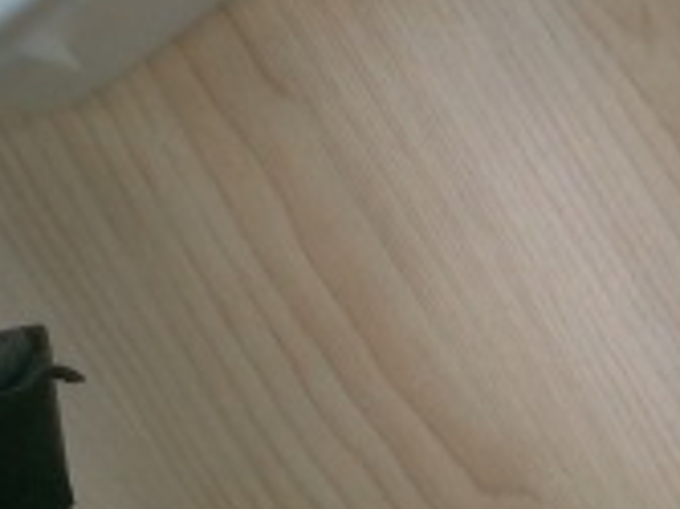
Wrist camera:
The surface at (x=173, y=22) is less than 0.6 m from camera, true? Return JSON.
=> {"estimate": true}
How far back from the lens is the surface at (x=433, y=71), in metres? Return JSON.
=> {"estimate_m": 0.240}
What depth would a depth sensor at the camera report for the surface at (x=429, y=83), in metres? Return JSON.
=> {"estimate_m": 0.240}
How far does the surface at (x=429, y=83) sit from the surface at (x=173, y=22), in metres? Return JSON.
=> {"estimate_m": 0.067}
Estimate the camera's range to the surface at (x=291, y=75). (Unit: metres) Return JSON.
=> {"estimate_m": 0.239}
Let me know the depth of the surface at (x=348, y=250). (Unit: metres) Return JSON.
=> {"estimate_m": 0.244}
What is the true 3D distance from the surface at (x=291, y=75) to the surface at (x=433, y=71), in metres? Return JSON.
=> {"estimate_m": 0.038}
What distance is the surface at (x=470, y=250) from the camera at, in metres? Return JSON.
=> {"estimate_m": 0.245}
